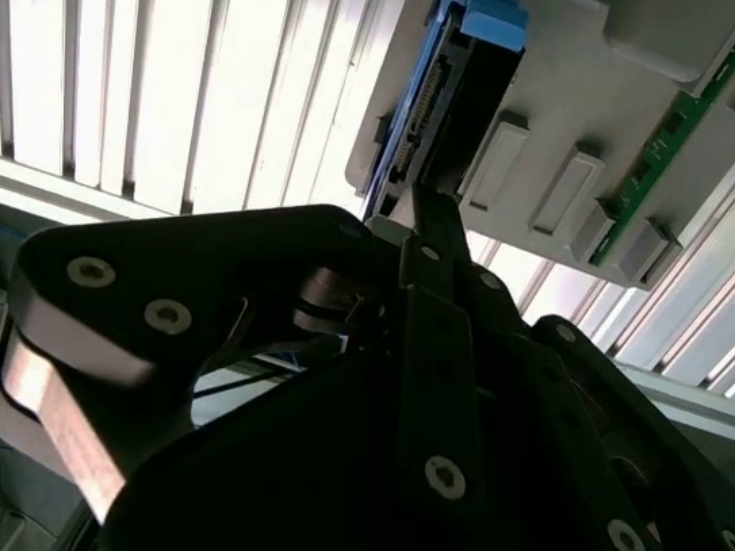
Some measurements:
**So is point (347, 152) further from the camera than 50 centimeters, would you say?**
nope

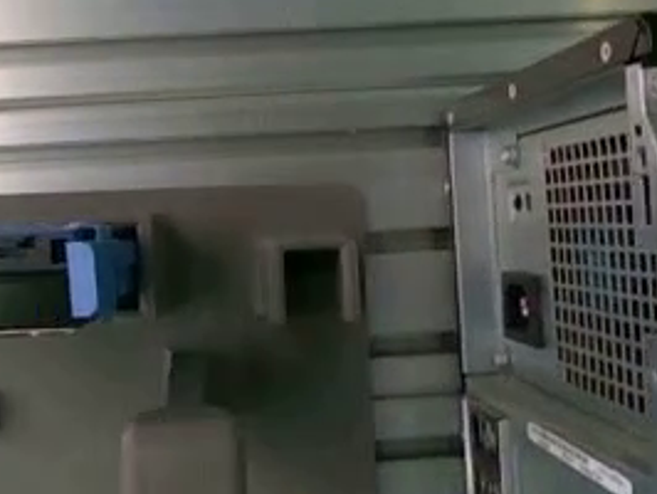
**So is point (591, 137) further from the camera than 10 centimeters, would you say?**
yep

